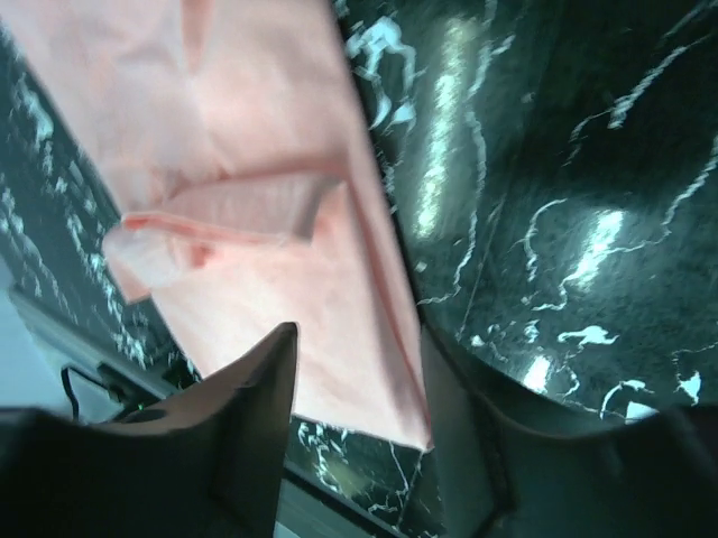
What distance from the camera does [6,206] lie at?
0.47m

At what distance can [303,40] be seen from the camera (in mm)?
175

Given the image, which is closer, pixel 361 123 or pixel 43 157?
pixel 361 123

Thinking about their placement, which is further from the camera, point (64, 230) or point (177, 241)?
point (64, 230)

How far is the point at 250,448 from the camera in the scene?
8.5cm

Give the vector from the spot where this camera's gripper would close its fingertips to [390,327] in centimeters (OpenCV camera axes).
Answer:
(1.6, 0.9, 8.2)

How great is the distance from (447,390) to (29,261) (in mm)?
595

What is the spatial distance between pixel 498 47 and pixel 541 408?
0.419 ft

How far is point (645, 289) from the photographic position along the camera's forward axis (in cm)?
16.8

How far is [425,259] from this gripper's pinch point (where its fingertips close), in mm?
78

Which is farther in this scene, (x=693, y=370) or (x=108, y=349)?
(x=108, y=349)

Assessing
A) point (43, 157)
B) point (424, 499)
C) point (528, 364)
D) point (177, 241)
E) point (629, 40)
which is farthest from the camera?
point (43, 157)

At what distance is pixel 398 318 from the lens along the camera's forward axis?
9.18 inches

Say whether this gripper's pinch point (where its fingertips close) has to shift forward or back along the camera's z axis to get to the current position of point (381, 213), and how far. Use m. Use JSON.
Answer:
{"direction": "forward", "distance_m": 0.059}

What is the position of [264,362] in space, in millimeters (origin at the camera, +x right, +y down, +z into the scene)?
(-24, 21, 104)

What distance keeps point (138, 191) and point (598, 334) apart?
28.7cm

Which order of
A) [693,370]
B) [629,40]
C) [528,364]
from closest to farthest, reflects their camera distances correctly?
[629,40] < [693,370] < [528,364]

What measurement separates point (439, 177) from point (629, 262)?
82mm

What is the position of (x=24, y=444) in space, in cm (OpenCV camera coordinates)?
(-2.6, 1.3, 3.4)

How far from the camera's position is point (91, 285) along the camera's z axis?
0.46m

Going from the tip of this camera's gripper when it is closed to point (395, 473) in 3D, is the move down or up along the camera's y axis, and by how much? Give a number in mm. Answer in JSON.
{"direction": "down", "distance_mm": 136}

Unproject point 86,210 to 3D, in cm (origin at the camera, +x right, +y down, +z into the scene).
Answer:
(-23.7, -5.5, 37.3)

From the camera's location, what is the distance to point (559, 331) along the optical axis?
19.8 centimetres

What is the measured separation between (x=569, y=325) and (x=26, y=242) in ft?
1.85

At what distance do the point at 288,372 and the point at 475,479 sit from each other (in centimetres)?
6.6

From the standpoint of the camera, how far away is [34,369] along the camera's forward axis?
0.74 m

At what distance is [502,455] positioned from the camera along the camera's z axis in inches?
2.47
